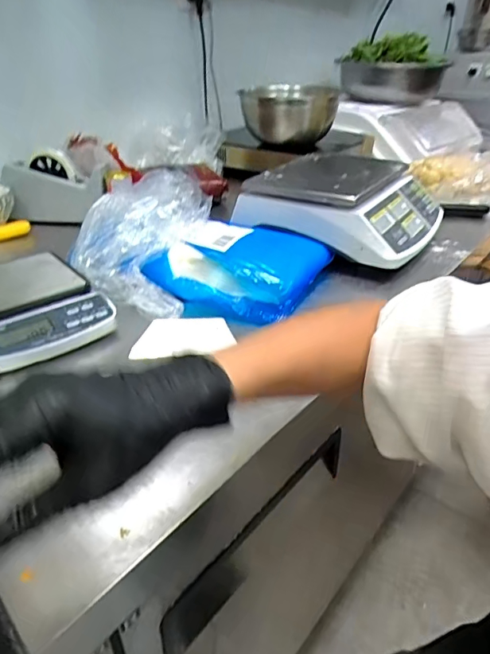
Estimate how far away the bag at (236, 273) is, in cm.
69.1
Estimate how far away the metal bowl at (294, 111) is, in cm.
118.1
